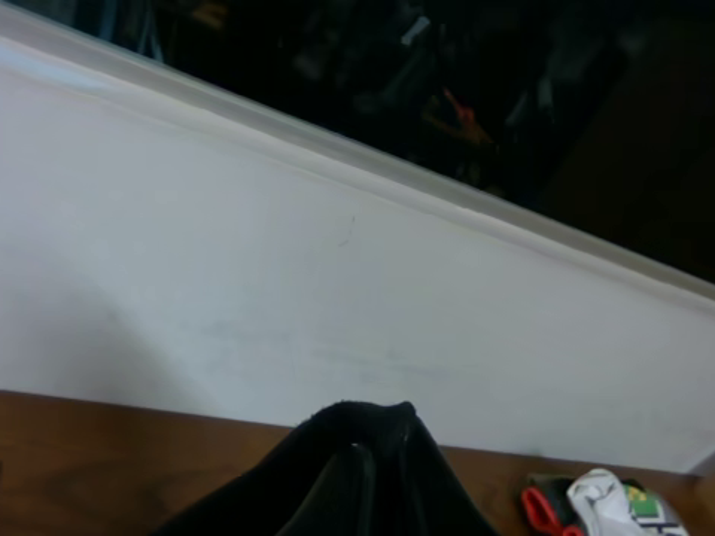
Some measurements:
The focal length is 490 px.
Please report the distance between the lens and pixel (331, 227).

It's roughly 47.3 cm from the lens.

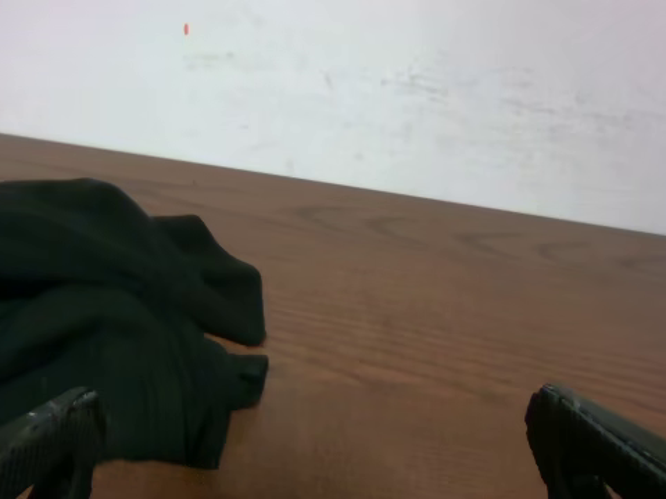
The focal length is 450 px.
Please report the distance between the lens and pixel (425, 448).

It's roughly 28.5 cm from the lens.

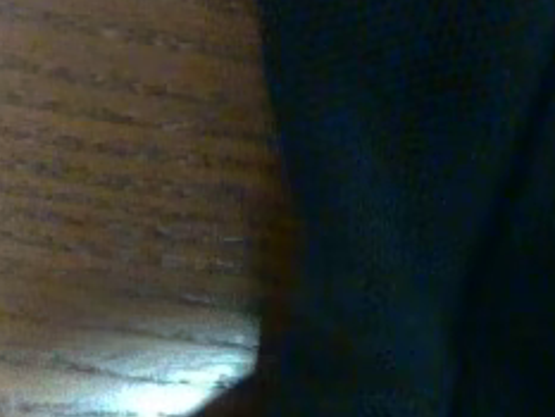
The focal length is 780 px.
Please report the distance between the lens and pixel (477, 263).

It's roughly 8.9 cm from the lens.

